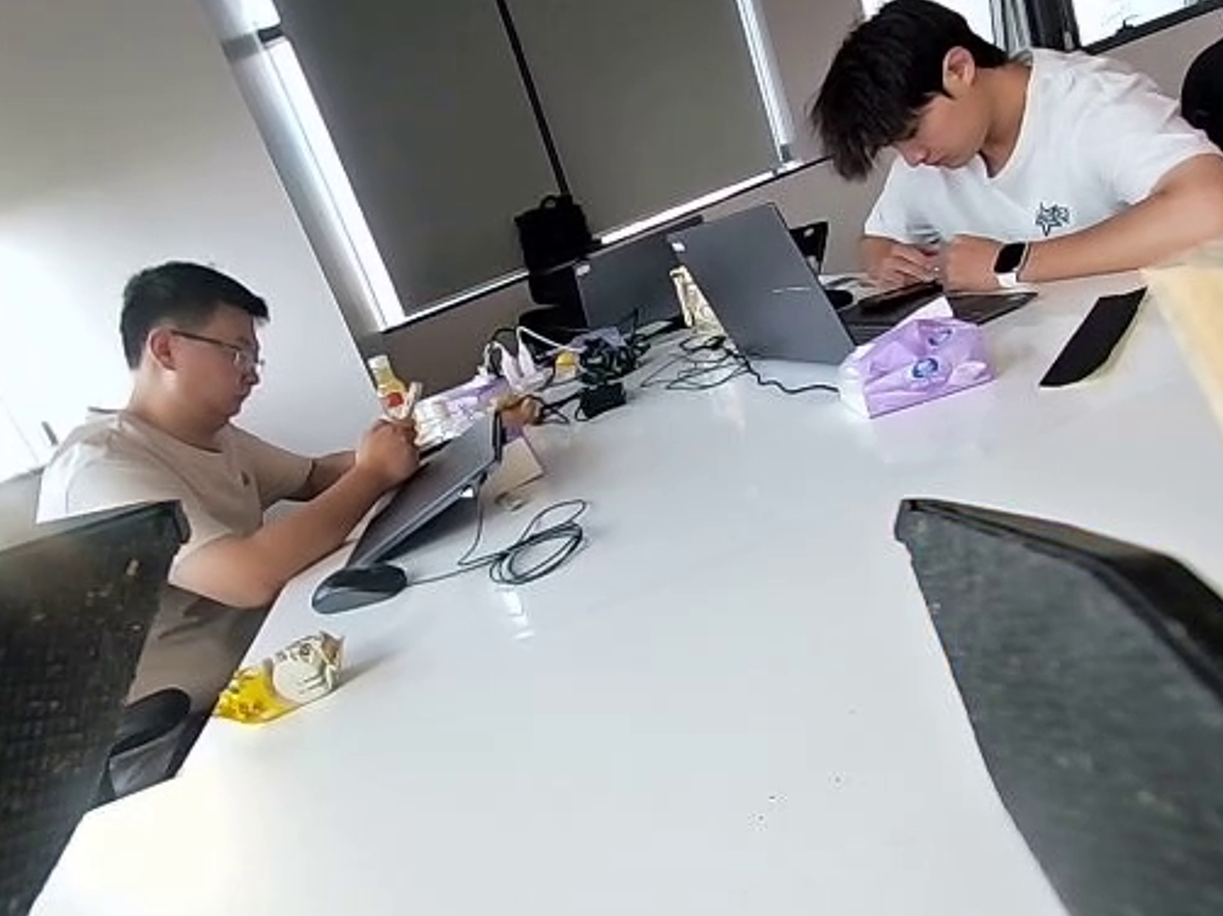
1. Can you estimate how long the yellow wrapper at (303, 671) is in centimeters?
10.5
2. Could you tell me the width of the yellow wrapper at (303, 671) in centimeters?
4.6
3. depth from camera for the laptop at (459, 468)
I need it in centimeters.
90.0
